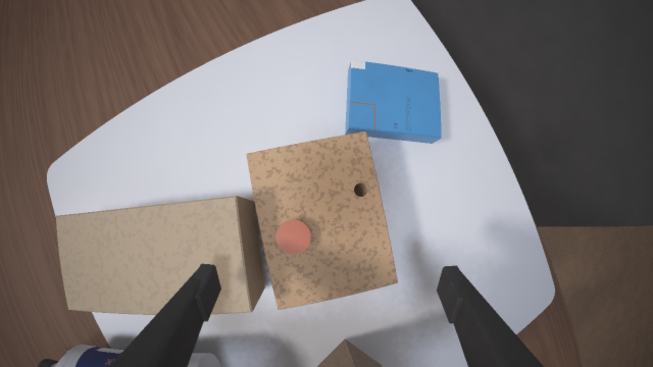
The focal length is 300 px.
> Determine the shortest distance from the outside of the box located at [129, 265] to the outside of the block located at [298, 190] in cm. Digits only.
0.5
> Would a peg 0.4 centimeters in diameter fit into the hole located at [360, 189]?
Yes
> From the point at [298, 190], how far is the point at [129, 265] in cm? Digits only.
10.2
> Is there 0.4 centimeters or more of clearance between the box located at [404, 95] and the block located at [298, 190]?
Yes
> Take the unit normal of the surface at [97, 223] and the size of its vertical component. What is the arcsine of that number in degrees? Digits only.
90
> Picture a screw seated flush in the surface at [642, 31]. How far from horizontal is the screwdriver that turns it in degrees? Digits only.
0
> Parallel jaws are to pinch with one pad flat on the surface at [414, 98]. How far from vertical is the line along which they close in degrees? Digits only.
0
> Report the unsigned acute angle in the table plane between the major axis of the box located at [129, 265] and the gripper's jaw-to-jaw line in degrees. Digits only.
7
